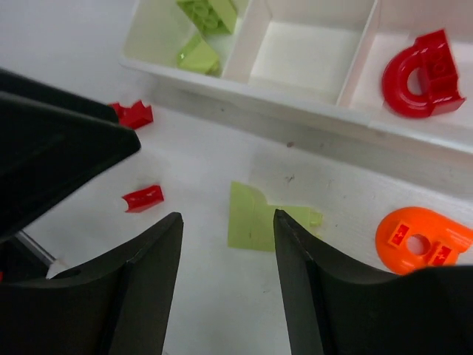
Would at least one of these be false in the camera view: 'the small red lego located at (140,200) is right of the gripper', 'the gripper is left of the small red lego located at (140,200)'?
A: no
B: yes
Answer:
B
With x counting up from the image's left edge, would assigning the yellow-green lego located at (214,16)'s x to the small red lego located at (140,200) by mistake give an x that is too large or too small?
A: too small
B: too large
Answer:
B
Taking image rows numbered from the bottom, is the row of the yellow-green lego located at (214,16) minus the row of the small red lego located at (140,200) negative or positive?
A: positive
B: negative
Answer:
A
